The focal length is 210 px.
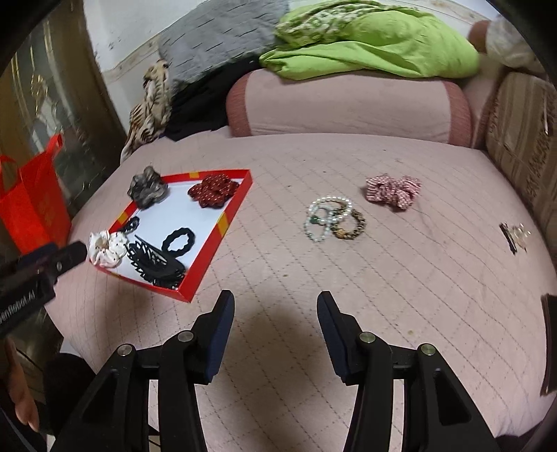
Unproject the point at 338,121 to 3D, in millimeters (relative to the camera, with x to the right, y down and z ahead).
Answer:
(178, -334, 518)

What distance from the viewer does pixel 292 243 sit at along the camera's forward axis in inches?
11.30

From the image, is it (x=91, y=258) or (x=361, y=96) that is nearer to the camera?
(x=91, y=258)

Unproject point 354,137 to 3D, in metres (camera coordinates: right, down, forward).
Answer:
(0.207, -0.267, 0.486)

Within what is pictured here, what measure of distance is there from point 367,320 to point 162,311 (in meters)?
0.245

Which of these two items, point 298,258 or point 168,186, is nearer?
point 298,258

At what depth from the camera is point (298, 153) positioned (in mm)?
455

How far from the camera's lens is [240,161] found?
47.5 centimetres

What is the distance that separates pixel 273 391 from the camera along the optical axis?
0.163 meters

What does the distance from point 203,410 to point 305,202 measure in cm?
32.0

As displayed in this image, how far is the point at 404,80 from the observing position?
390mm

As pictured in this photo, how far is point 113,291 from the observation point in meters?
0.272

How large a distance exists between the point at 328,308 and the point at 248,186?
325 millimetres

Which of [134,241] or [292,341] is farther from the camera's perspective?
[134,241]

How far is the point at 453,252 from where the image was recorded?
8.52 inches

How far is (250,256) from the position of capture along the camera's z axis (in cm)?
28.4

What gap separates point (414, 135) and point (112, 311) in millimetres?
794
